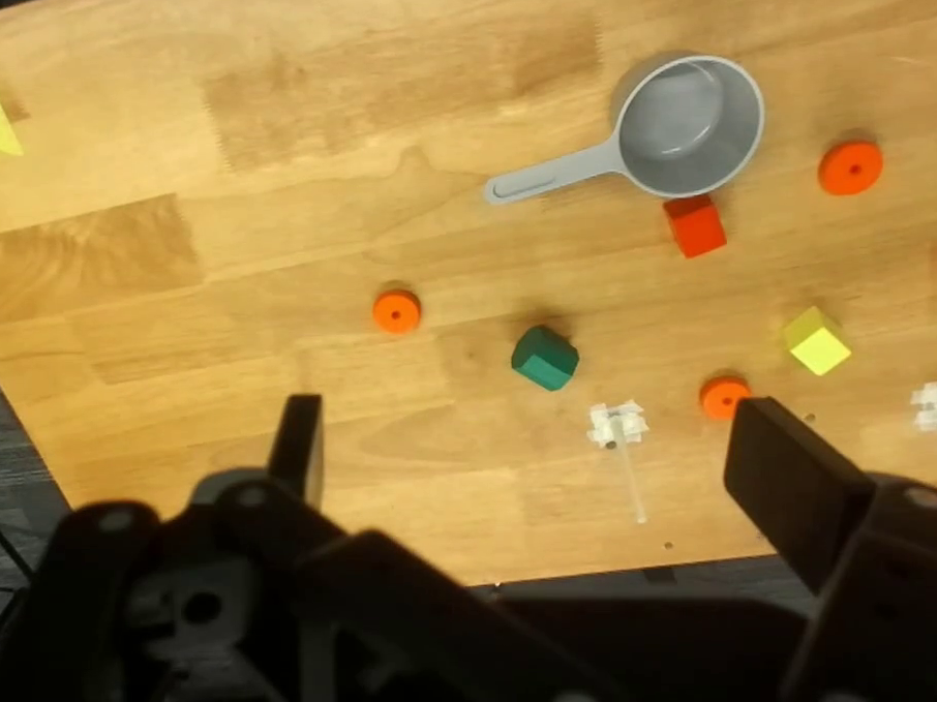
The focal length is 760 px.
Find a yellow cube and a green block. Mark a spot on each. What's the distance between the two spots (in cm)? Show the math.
Yellow cube: at (818, 348), depth ≈ 55.8 cm
Green block: at (542, 354), depth ≈ 57.0 cm
Offset across the image ≈ 20.1 cm
Depth offset = 57.0 − 55.8 = 1.2 cm
Total distance = √(offset across the image² + depth offset²) = √(20.1² + 1.2²) = 20.1 cm
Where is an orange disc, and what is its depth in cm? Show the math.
Pixel: (850, 162)
Edge pixels: (819, 168), (882, 168)
Size in pixels = 882 − 819 = 63 px
Physical size ≈ 4.0 cm
Depth = focal length × physical size ÷ size in pixels = 760 × 4.0 ÷ 63 = 48.3 cm
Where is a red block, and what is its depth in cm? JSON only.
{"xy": [694, 217], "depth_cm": 51.1}
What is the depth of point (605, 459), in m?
0.661
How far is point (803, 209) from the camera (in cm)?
53.6
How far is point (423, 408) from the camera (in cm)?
65.0
